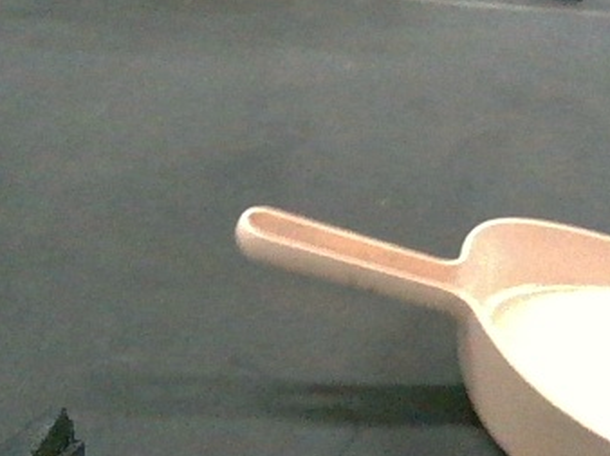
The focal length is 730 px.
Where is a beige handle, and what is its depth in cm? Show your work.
Pixel: (284, 240)
Endpoints: (237, 226), (458, 292)
Span in the image = √((458 - 237)² + (292 - 226)²) = 231 px
Real span ≈ 12.1 cm
Depth = focal length · real span / span in the image = 730 · 12.1 / 231 = 38.2 cm
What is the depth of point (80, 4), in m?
1.198
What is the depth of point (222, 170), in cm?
68.5
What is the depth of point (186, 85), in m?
0.883
